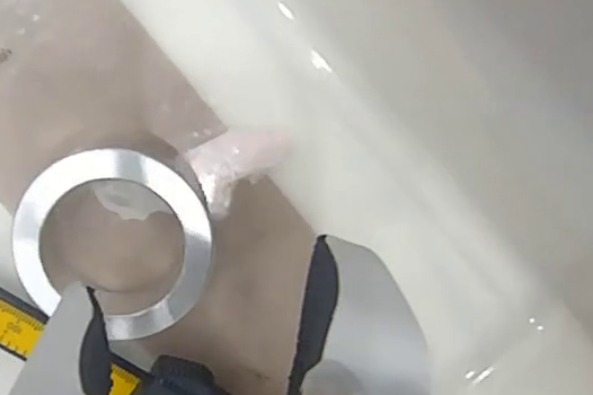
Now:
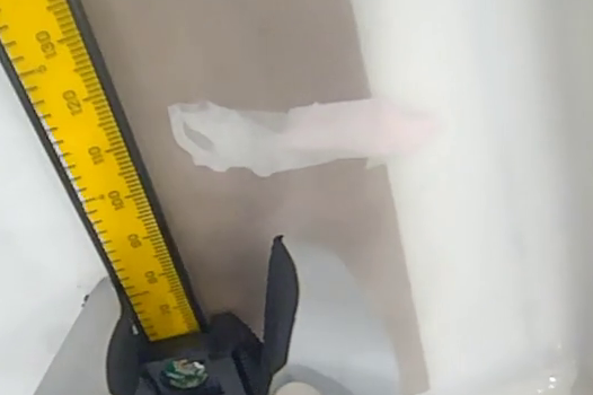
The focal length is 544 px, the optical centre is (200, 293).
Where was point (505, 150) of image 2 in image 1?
[360, 133]
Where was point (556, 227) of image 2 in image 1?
[449, 180]
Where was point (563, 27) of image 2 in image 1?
[348, 30]
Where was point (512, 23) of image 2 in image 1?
[306, 42]
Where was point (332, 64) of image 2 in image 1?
[188, 115]
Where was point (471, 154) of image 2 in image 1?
[333, 145]
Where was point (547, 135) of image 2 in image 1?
[389, 110]
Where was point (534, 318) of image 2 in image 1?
[491, 271]
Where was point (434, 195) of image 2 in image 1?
[322, 187]
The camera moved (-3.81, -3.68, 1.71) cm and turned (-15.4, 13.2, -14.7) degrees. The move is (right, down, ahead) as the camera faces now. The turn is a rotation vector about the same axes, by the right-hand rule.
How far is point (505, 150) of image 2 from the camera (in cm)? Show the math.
In image 1: (360, 133)
Lens distortion: too large to triangulate
Depth by eye ~ 10.6 cm
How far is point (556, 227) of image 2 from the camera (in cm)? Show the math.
In image 1: (449, 180)
Lens distortion: too large to triangulate
Depth by eye ~ 11.9 cm
